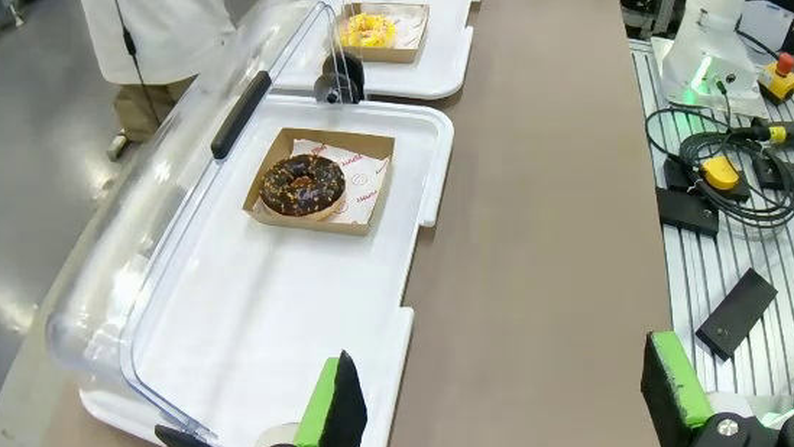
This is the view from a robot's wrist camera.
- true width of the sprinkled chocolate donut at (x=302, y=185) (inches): 3.5
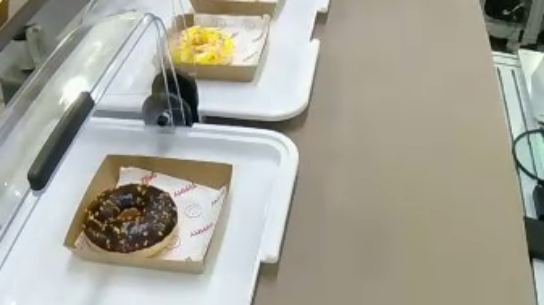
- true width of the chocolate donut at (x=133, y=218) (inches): 3.6
